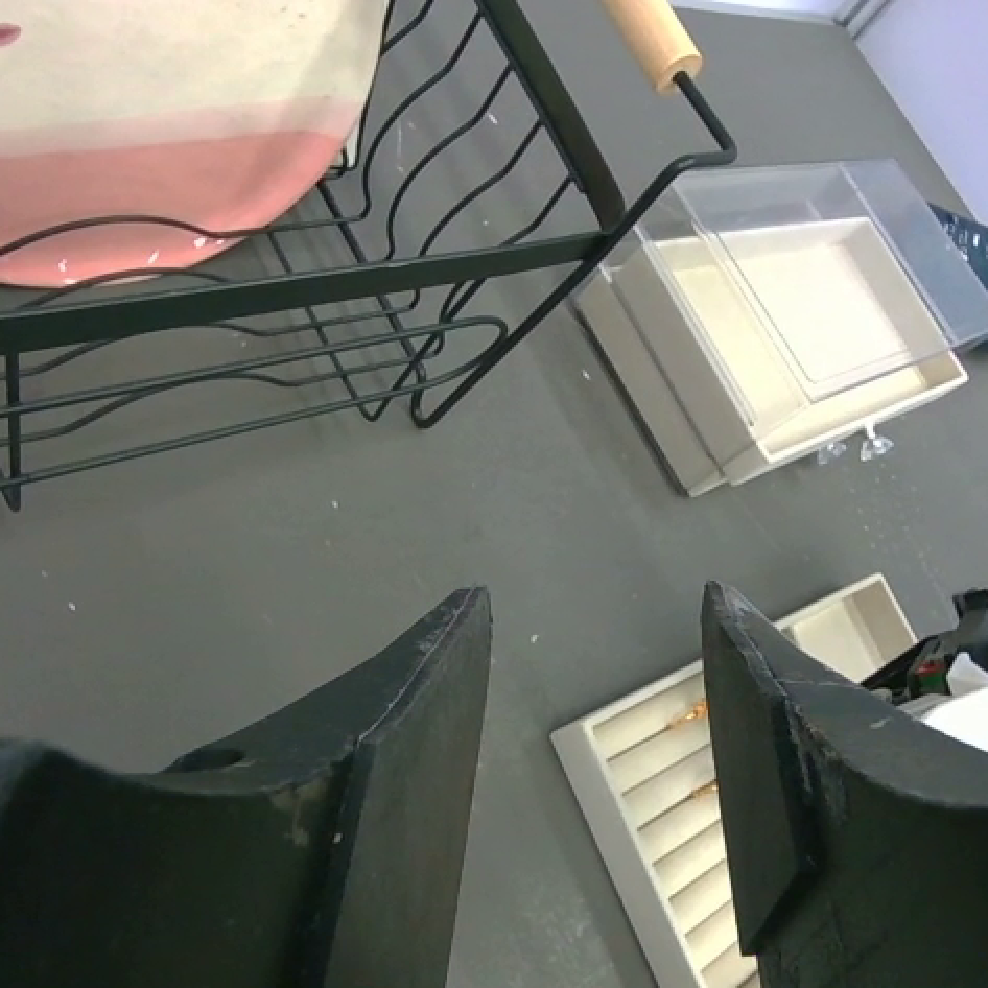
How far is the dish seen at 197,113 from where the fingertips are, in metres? 0.278 m
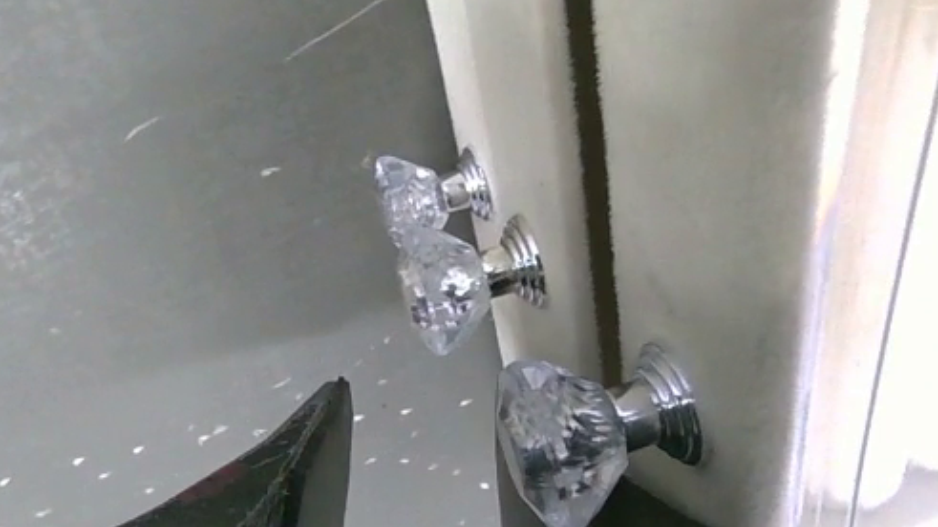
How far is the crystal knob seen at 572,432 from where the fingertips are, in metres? 0.070 m
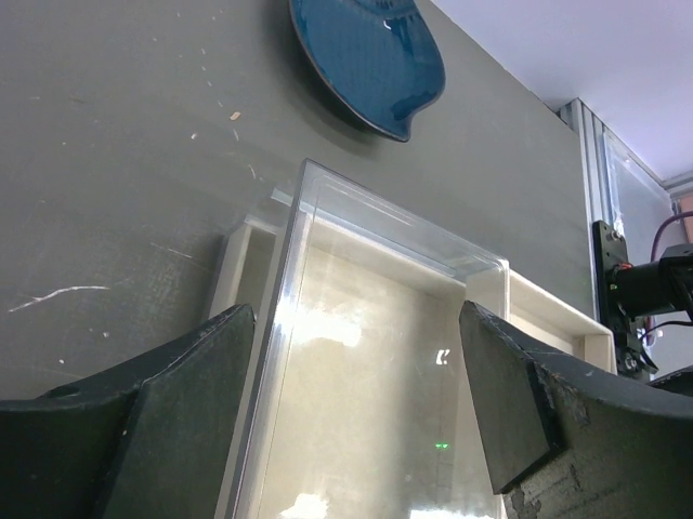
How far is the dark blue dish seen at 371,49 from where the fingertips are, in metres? 0.306 m
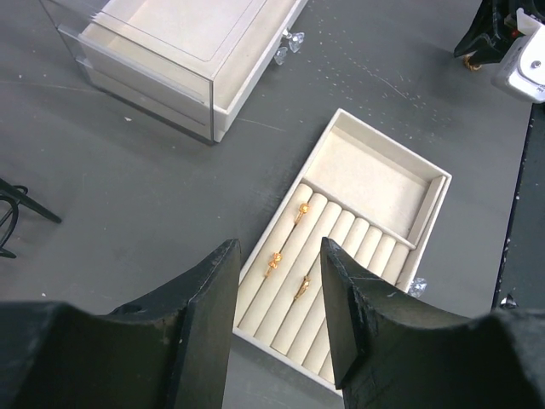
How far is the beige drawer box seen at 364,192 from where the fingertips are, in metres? 0.206 m
